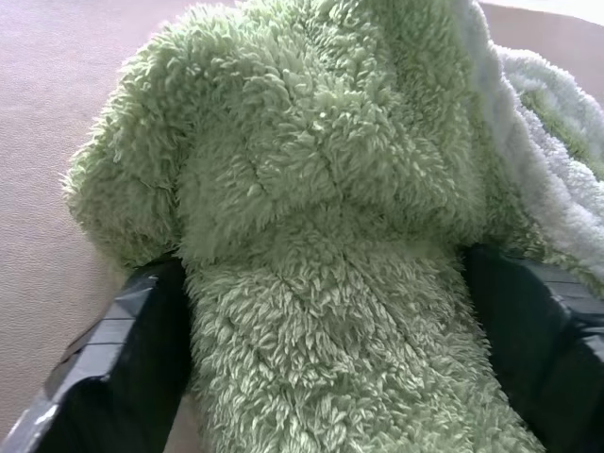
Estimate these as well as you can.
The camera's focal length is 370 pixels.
From the viewpoint of this shot, is the towel at (321, 189) under 7 inches away? yes
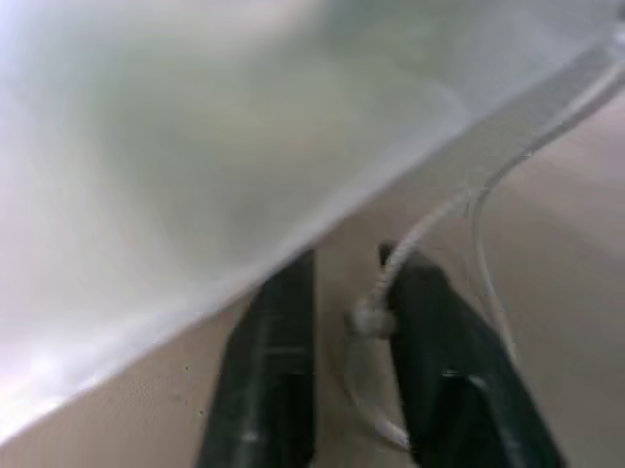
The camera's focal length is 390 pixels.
From the viewpoint of this shot, is pixel (289, 326) under 1 inch away? no
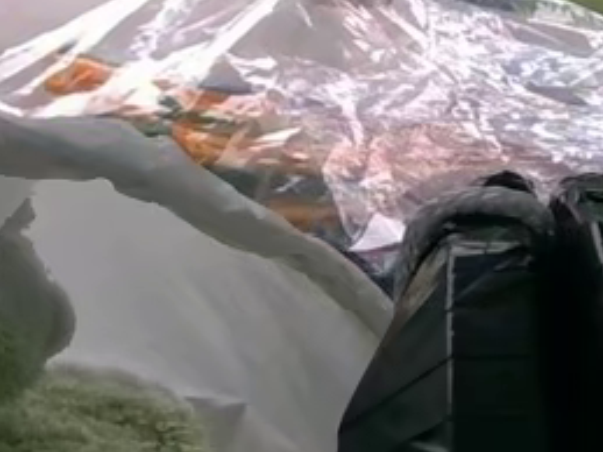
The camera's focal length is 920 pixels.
From the viewpoint of this shot, is pixel (98, 392) under 10 inches away? yes
